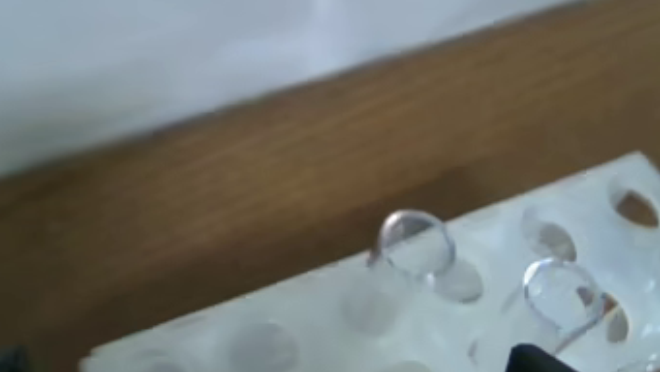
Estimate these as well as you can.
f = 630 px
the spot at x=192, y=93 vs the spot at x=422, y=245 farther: the spot at x=192, y=93
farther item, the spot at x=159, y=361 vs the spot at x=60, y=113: the spot at x=60, y=113
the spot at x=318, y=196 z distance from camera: 29.8 cm
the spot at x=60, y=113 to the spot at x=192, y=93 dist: 6.4 cm
